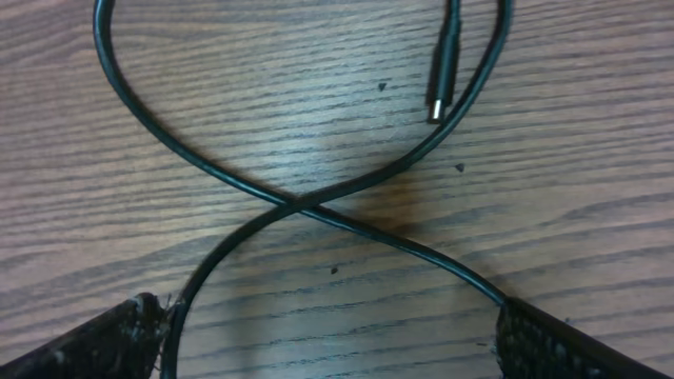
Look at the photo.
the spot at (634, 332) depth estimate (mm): 130
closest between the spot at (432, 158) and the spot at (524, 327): spot at (524, 327)
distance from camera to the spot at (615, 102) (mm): 124
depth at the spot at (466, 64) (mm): 127
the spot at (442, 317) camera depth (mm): 136
